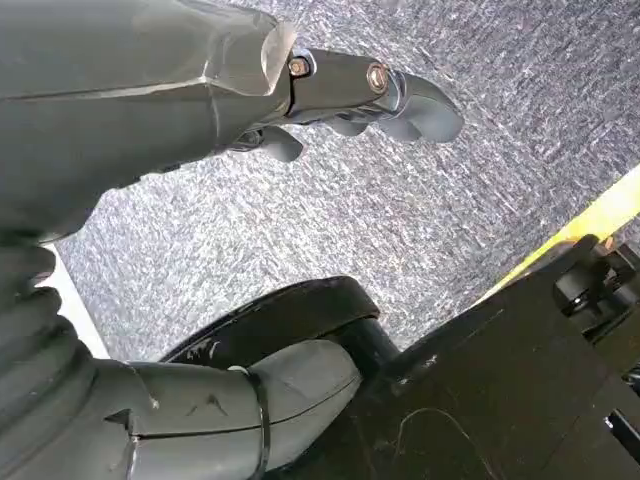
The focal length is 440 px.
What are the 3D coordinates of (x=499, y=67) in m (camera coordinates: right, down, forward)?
(0.219, -0.210, 0.515)

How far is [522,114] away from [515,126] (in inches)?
0.61

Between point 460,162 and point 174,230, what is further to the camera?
point 174,230

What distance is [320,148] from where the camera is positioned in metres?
0.673

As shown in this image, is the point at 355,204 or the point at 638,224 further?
the point at 355,204

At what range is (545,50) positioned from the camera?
48.2 centimetres

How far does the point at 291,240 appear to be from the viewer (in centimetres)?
69.8

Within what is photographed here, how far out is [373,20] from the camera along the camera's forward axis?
24.56 inches

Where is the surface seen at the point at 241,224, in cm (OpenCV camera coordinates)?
(-13.2, -2.6, 74.8)

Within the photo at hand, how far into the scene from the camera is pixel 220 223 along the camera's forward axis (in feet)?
2.534

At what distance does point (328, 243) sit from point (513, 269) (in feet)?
0.884

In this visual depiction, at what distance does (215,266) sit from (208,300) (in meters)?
0.065

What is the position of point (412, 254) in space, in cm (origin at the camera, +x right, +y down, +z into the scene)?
(12.6, 2.0, 58.2)

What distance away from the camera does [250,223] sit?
0.738 meters

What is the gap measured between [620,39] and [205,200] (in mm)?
646

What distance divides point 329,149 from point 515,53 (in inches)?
11.16

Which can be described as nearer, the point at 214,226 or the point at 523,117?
the point at 523,117

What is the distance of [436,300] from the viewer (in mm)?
561

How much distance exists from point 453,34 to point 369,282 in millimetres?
349

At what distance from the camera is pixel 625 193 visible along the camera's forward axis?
43.5cm

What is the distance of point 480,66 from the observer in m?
0.528
